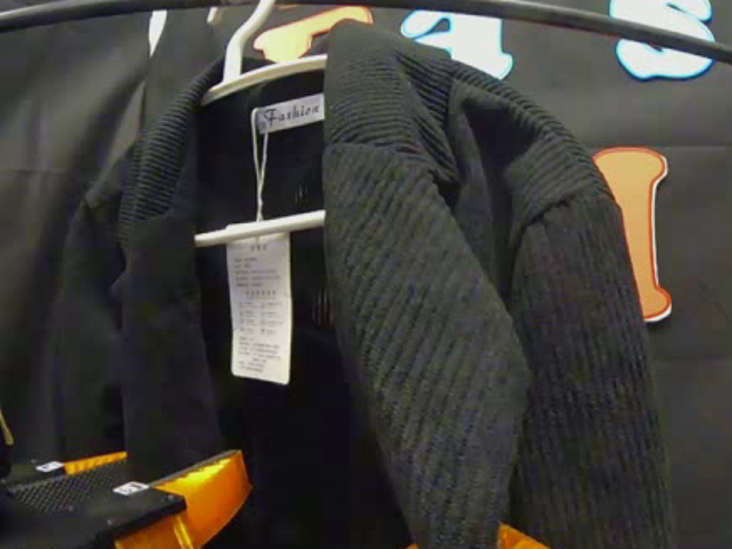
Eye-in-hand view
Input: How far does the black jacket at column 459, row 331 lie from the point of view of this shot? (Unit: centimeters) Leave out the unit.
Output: 14.0
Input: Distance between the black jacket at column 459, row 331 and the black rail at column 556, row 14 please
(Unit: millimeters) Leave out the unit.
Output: 327
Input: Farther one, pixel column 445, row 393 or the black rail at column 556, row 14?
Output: black rail at column 556, row 14
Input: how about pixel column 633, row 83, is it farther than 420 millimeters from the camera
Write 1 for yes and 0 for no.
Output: 1
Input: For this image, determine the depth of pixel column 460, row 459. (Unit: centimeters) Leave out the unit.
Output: 12.0
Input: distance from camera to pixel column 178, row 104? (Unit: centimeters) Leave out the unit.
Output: 31.2
